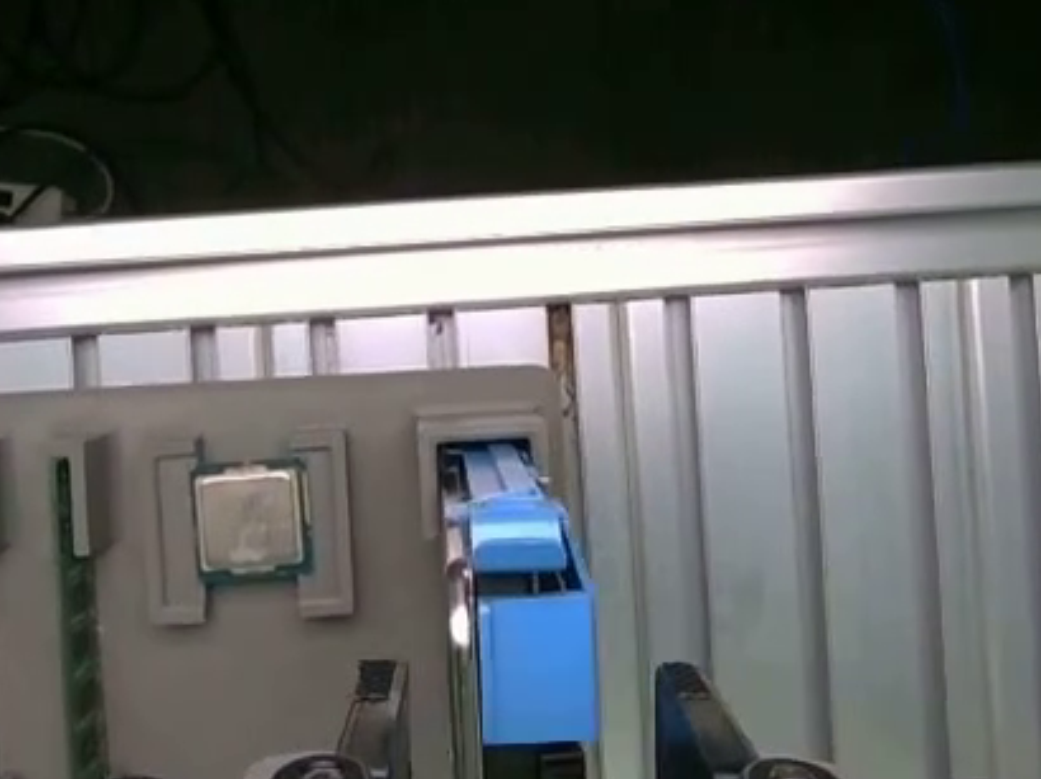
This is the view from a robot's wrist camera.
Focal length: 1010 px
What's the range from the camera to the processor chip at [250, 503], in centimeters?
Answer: 31.6 cm
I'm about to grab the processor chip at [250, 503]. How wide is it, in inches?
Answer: 1.3 in
